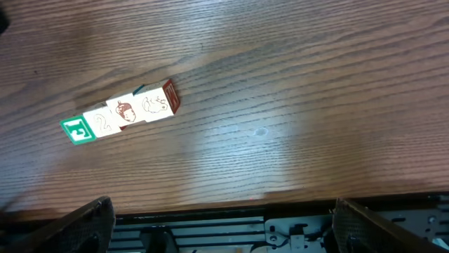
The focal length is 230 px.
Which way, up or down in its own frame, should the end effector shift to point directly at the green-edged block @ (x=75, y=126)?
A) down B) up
A) down
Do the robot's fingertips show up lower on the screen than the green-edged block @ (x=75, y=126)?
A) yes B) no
A) yes
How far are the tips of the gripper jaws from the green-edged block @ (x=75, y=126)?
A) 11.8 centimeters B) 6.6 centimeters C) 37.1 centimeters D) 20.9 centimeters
D) 20.9 centimeters
